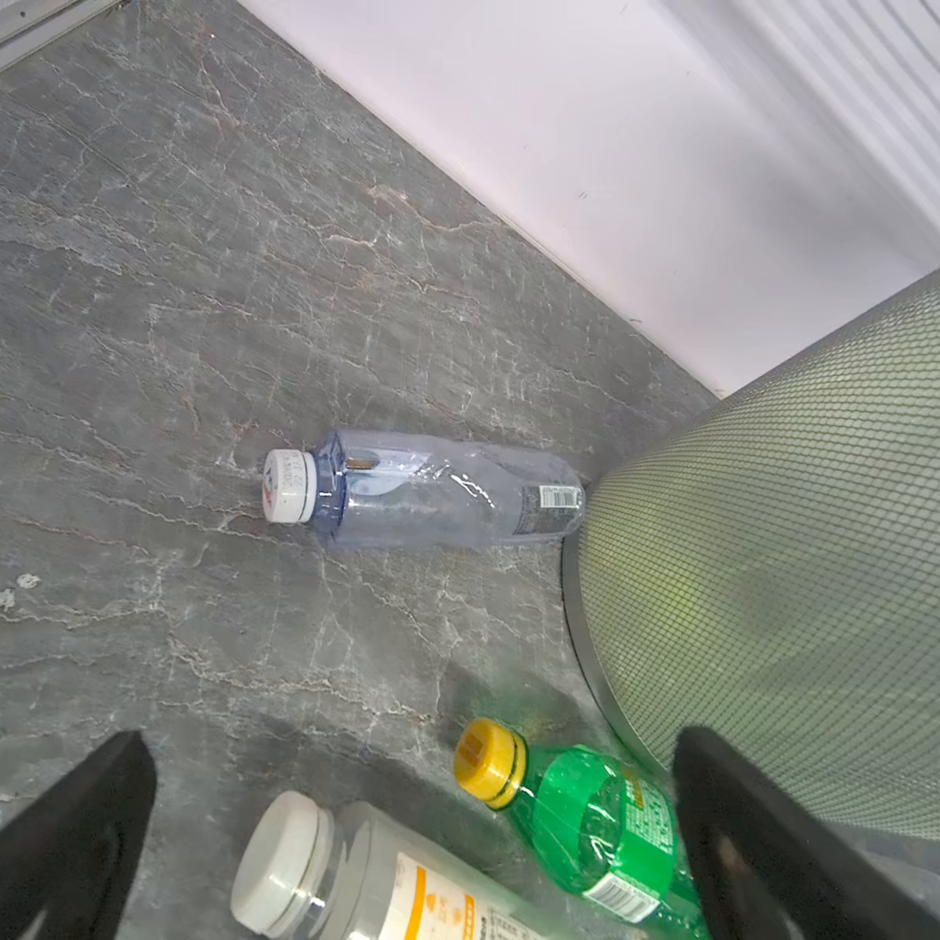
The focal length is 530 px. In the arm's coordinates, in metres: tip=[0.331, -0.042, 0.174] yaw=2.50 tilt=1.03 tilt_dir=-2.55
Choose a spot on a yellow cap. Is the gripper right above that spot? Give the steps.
Yellow cap: pixel (493, 752)
Going straight down, the gripper lands at: (210, 764)
Error right in the picture ~ 0.113 m
Error up in the picture ~ 0.003 m
Picture right, in the arm's axes = (cos(yaw), sin(yaw)) = (cos(2.50), sin(2.50)) = (-0.801, 0.598)
Picture up, in the arm's axes = (-sin(yaw), cos(yaw)) = (-0.598, -0.801)
Move = error right * picture right + error up * picture up = 0.113 * (-0.801, 0.598) + 0.003 * (-0.598, -0.801) = (-0.092, 0.065) m
Target = tip + move = (0.331, -0.042) + (-0.092, 0.065) = (0.239, 0.023) m
Distance to move = sqrt((-0.092)**2 + 0.065**2) = 0.113 m
Lined up (within 0.02 m)? 0.113 >= 0.02, so no
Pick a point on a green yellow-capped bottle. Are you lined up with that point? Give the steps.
Green yellow-capped bottle: pixel (587, 808)
Going straight down, the gripper lands at: (210, 764)
Error right in the picture ~ 0.154 m
Error up in the picture ~ -0.017 m
Picture right, in the arm's axes = (cos(yaw), sin(yaw)) = (cos(2.50), sin(2.50)) = (-0.801, 0.598)
Picture up, in the arm's axes = (-sin(yaw), cos(yaw)) = (-0.598, -0.801)
Move = error right * picture right + error up * picture up = 0.154 * (-0.801, 0.598) + (-0.017) * (-0.598, -0.801) = (-0.113, 0.106) m
Target = tip + move = (0.331, -0.042) + (-0.113, 0.106) = (0.218, 0.064) m
Distance to move = sqrt((-0.113)**2 + 0.106**2) = 0.155 m
Lined up (within 0.02 m)? 0.155 >= 0.02, so no
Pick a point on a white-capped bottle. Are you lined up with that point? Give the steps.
White-capped bottle: pixel (384, 487)
Going straight down, the gripper lands at: (210, 764)
Error right in the picture ~ 0.053 m
Error up in the picture ~ 0.107 m
Picture right, in the arm's axes = (cos(yaw), sin(yaw)) = (cos(2.50), sin(2.50)) = (-0.801, 0.598)
Picture up, in the arm's axes = (-sin(yaw), cos(yaw)) = (-0.598, -0.801)
Move = error right * picture right + error up * picture up = 0.053 * (-0.801, 0.598) + 0.107 * (-0.598, -0.801) = (-0.106, -0.054) m
Target = tip + move = (0.331, -0.042) + (-0.106, -0.054) = (0.225, -0.096) m
Distance to move = sqrt((-0.106)**2 + (-0.054)**2) = 0.119 m
Lined up (within 0.02 m)? 0.119 >= 0.02, so no
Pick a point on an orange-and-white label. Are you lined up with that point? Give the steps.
Orange-and-white label: pixel (430, 912)
Going straight down, the gripper lands at: (210, 764)
Error right in the picture ~ 0.072 m
Error up in the picture ~ -0.044 m
Picture right, in the arm's axes = (cos(yaw), sin(yaw)) = (cos(2.50), sin(2.50)) = (-0.801, 0.598)
Picture up, in the arm's axes = (-sin(yaw), cos(yaw)) = (-0.598, -0.801)
Move = error right * picture right + error up * picture up = 0.072 * (-0.801, 0.598) + (-0.044) * (-0.598, -0.801) = (-0.031, 0.078) m
Target = tip + move = (0.331, -0.042) + (-0.031, 0.078) = (0.300, 0.036) m
Distance to move = sqrt((-0.031)**2 + 0.078**2) = 0.084 m
Lined up (within 0.02 m)? 0.084 >= 0.02, so no
